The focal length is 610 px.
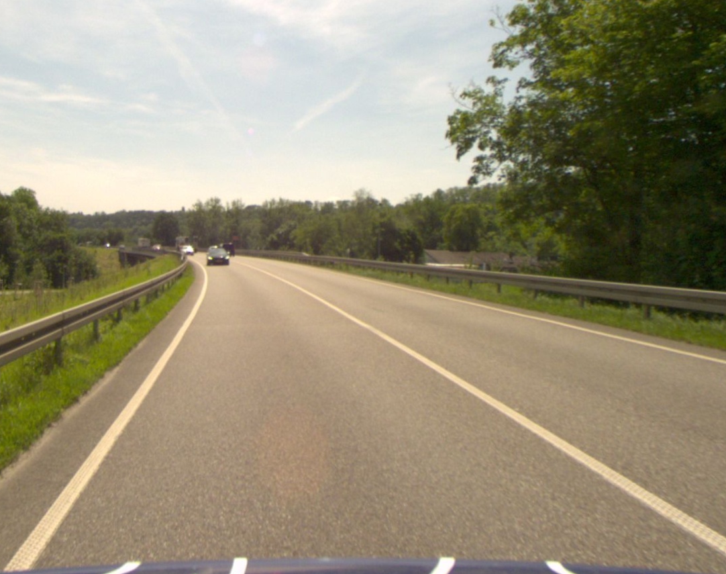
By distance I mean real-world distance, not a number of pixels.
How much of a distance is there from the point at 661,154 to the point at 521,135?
4.76 meters

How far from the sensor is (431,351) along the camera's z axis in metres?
9.66

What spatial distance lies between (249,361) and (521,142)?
19.6 meters

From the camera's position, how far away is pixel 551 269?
80.5 ft

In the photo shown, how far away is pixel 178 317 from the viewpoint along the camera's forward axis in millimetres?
14252

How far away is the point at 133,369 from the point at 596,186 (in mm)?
18262

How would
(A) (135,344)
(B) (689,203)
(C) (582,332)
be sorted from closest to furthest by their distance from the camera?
(A) (135,344)
(C) (582,332)
(B) (689,203)

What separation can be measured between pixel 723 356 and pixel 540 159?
1436 centimetres

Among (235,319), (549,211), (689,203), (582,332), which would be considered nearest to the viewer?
(582,332)

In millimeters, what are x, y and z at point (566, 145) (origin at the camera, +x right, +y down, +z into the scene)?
(6013, -4466, 20599)

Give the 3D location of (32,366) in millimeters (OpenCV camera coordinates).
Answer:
(-4018, 984, 6776)

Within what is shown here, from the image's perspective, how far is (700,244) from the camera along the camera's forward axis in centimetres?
1490

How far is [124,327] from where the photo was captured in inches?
432

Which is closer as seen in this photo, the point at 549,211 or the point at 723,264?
the point at 723,264

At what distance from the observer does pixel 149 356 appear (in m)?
9.06

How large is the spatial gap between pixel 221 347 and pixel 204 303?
7820mm

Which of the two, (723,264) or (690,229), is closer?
(723,264)

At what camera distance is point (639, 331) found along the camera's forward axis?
37.0ft

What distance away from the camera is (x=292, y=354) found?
30.5ft

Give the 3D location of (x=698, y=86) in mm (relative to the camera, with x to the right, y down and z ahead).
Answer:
(7180, -4509, 15229)

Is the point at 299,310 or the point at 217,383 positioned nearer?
the point at 217,383

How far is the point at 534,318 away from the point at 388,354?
5370 mm

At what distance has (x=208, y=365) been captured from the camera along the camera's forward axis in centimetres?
833
